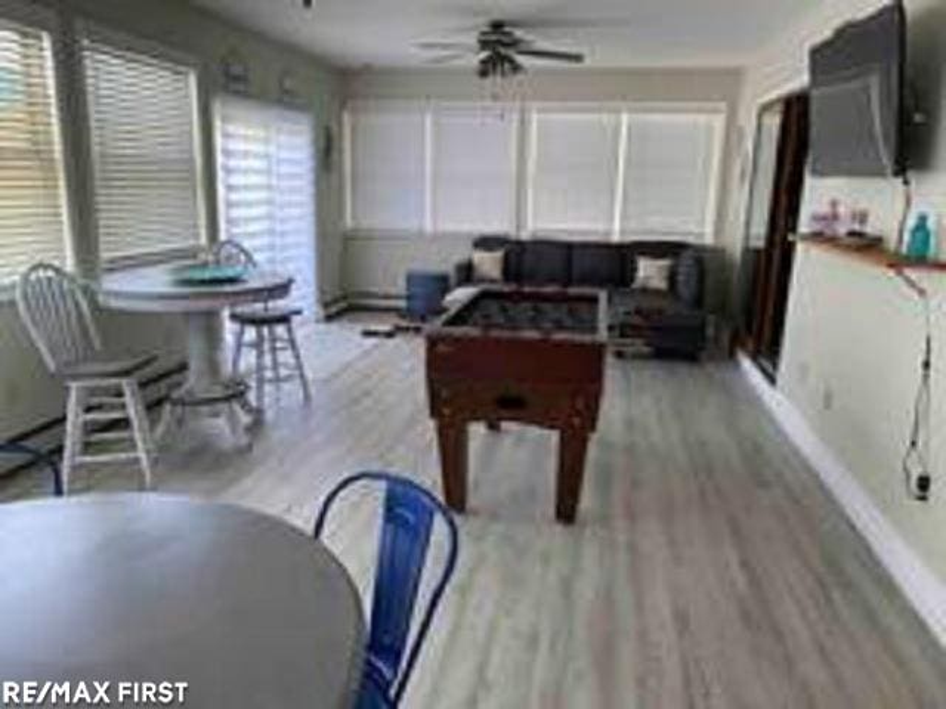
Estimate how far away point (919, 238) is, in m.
2.92
